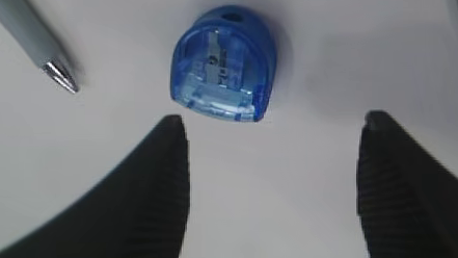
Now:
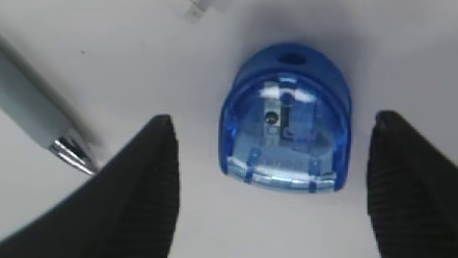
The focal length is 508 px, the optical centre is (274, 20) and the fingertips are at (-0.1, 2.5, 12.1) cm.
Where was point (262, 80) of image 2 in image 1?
[207, 30]
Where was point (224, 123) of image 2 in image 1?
[176, 60]
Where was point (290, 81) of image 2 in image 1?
[229, 33]
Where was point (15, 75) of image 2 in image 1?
[22, 7]
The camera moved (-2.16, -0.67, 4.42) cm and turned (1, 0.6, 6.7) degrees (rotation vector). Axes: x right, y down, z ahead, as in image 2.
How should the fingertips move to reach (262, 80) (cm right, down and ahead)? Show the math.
Match in image 1: (207, 30)
Lens distortion: small
With the camera's turn undone = (207, 30) rotated by (-1, -0.6, -6.7) degrees = (204, 47)
Disparity in x = 204 - 262 = -58 px
Pixels from centre = 204 - 274 = -70 px
Depth = (focal length * move right - pixels from centre * move ahead) / disparity = (508 * (-2.16) - (-70) * 4.42) / (-58) = (-1097.28 - (-309.4)) / (-58) = -787.88 / (-58) = 13.6 cm
Right of the camera = (x - centre x) * depth / focal length = (262 - 274) * 13.6 / 508 = -0.3 cm
Down from the camera = (y - centre y) * depth / focal length = (80 - 20) * 13.6 / 508 = 1.6 cm
Offset = (right, down, depth) - fingertips = (-0.3, 1.6, 13.6) - (-0.1, 2.5, 12.1) = (-0.2, -0.9, 1.5) cm
Between the fingers? no
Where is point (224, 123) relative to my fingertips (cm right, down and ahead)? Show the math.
Match in image 1: (176, 60)
Lens distortion: small
With the camera's turn undone = (176, 60) rotated by (-1, -0.6, -6.7) degrees = (176, 81)
Disparity in x = 176 - 224 = -48 px
Pixels from centre = 176 - 274 = -98 px
Depth = (focal length * move right - pixels from centre * move ahead) / disparity = (508 * (-2.16) - (-98) * 4.42) / (-48) = (-1097.28 - (-433.16)) / (-48) = -664.12 / (-48) = 13.8 cm
Right of the camera = (x - centre x) * depth / focal length = (224 - 274) * 13.8 / 508 = -1.4 cm
Down from the camera = (y - centre y) * depth / focal length = (123 - 20) * 13.8 / 508 = 2.8 cm
Offset = (right, down, depth) - fingertips = (-1.4, 2.8, 13.8) - (-0.1, 2.5, 12.1) = (-1.3, 0.3, 1.7) cm
Between the fingers? no
